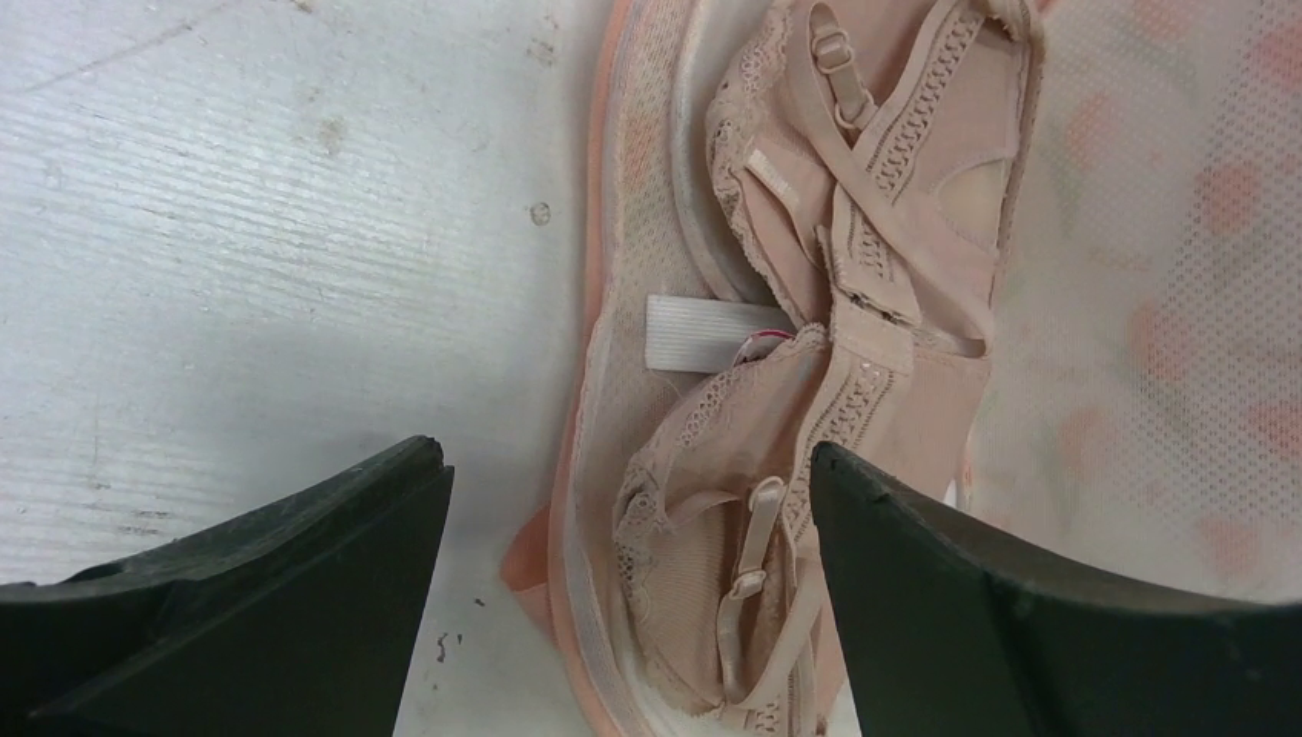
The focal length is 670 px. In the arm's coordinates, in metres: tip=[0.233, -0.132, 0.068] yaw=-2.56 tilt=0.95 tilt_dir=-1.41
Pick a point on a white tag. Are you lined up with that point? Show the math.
White tag: at (697, 329)
Spot straight below the gripper: (534, 422)
Gap right in the picture ≈ 0.039 m
Gap up in the picture ≈ 0.028 m
Picture right, in the arm's axes = (cos(yaw), sin(yaw)) = (cos(-2.56), sin(-2.56)) = (-0.836, -0.549)
Picture up, in the arm's axes = (-sin(yaw), cos(yaw)) = (0.549, -0.836)
Move = gap right * picture right + gap up * picture up = 0.039 * (-0.836, -0.549) + 0.028 * (0.549, -0.836) = (-0.017, -0.045) m
New position = tip + move = (0.233, -0.132) + (-0.017, -0.045) = (0.216, -0.177) m
Length of the move = sqrt((-0.017)^2 + (-0.045)^2) = 0.048 m
Lined up (within 0.02 m)? 0.048 >= 0.02, so no
